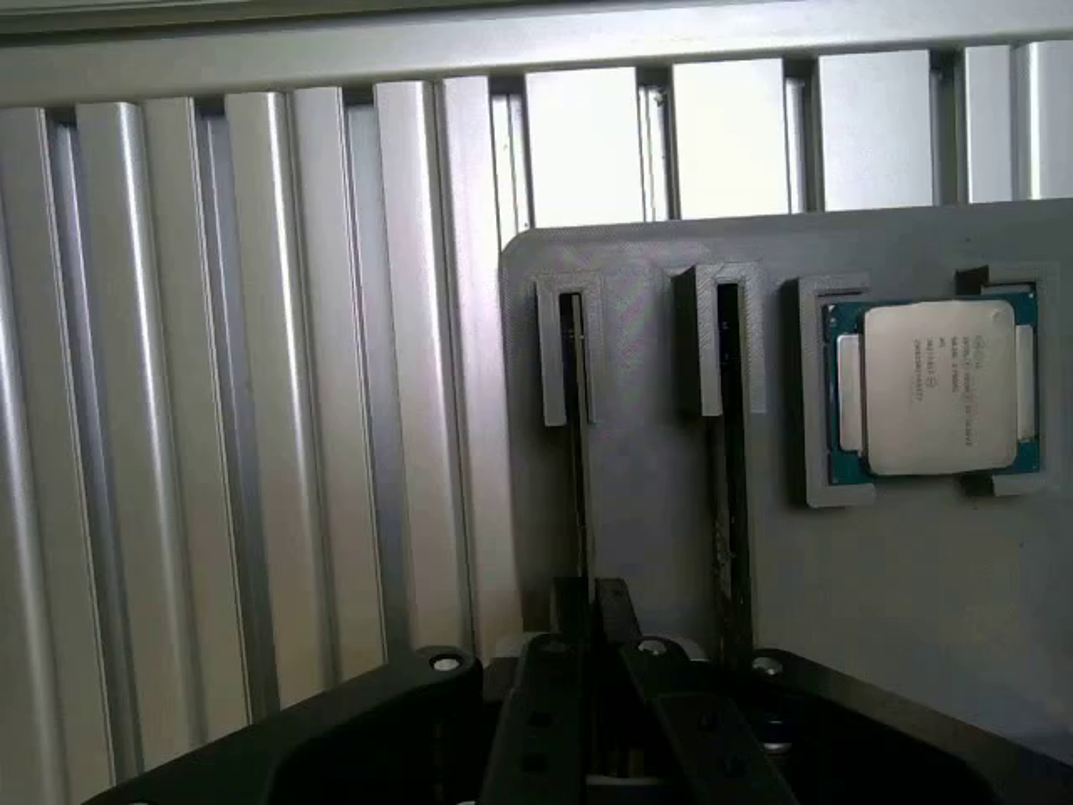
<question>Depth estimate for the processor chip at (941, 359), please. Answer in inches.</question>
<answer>6.2 inches</answer>
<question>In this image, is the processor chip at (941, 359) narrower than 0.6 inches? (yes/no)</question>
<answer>no</answer>
